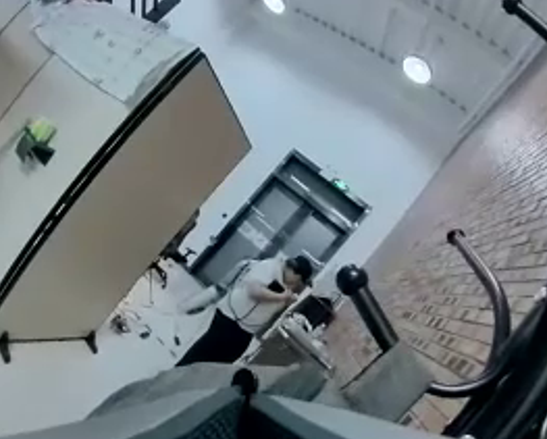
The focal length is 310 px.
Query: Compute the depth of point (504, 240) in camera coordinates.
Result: 113.7 cm.
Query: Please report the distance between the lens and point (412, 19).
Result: 366.1 cm.
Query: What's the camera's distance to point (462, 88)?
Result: 402.2 cm.
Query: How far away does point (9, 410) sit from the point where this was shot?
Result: 91.9 cm.
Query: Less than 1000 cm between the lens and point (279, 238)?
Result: Yep.
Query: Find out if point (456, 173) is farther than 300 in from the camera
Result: Nope.
